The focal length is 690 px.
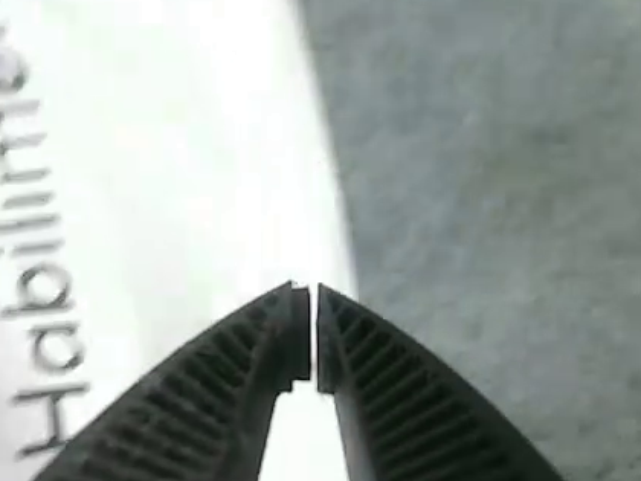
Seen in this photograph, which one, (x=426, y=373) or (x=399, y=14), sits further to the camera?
(x=399, y=14)

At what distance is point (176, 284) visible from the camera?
0.618 ft

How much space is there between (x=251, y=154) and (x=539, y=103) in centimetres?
8.0

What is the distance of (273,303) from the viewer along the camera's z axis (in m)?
0.121

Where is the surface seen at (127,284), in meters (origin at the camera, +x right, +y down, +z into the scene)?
(-0.051, 0.012, 0.187)

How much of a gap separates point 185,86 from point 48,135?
3.7 cm

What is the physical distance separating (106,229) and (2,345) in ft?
0.130

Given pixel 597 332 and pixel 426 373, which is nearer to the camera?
pixel 426 373

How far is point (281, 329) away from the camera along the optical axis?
0.117 meters

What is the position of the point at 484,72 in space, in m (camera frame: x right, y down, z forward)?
(0.044, -0.045, 0.184)

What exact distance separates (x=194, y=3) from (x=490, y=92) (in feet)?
0.267

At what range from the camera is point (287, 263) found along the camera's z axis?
0.625 feet

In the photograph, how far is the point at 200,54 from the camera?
178mm

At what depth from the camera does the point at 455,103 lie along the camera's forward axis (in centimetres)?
18.5

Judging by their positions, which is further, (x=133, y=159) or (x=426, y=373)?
(x=133, y=159)

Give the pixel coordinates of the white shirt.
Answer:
(101, 86)

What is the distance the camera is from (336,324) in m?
0.118

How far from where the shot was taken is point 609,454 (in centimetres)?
20.9
